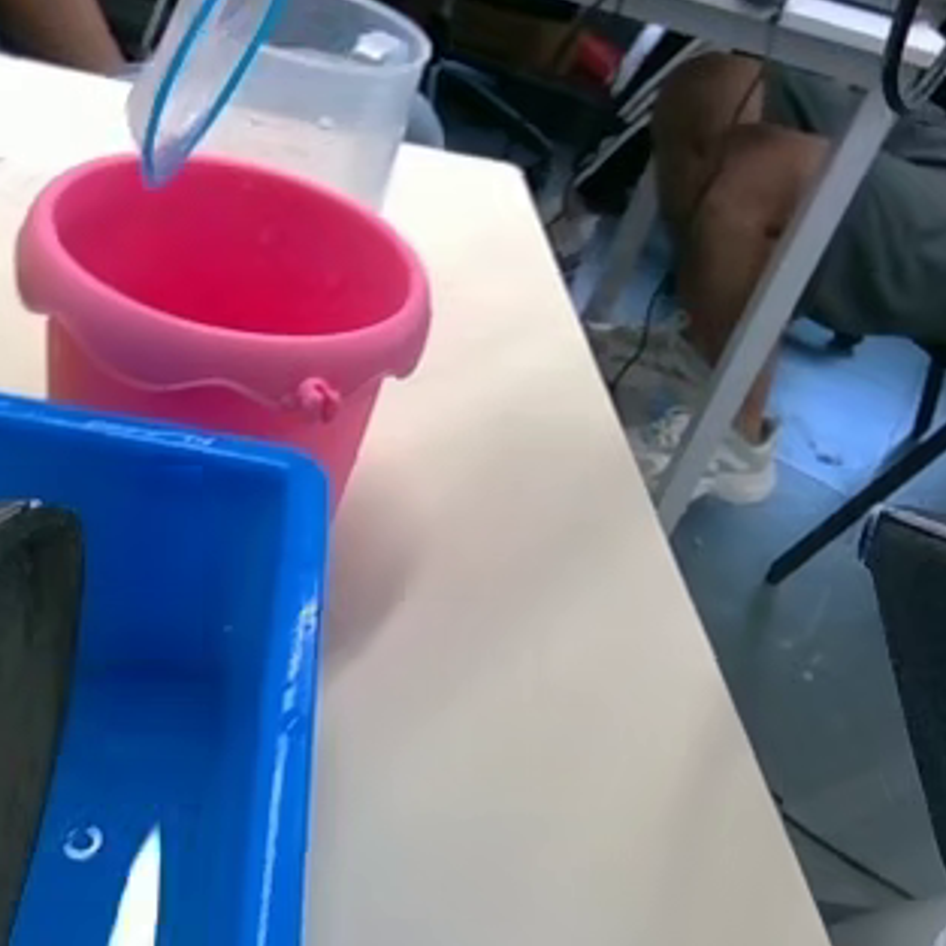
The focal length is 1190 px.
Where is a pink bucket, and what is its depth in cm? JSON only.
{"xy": [237, 300], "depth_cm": 35.8}
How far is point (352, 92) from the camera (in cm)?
41.8
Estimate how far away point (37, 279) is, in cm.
28.8
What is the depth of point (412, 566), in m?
0.386
